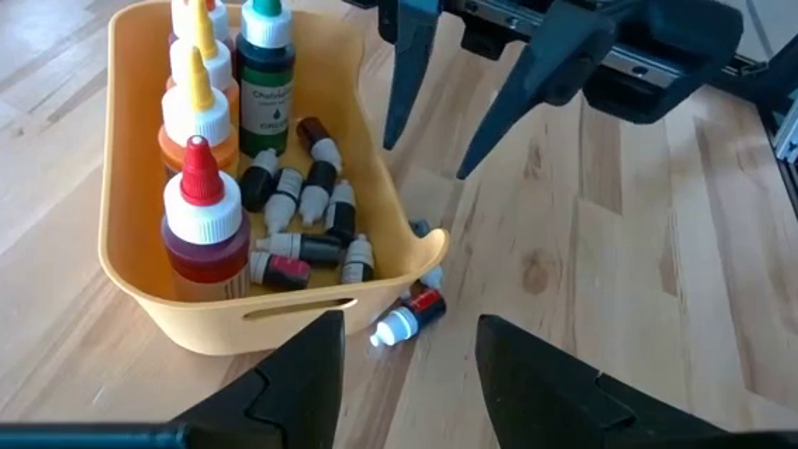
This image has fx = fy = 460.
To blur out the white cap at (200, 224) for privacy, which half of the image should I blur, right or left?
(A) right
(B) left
B

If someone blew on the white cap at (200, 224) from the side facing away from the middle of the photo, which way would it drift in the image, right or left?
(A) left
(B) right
B

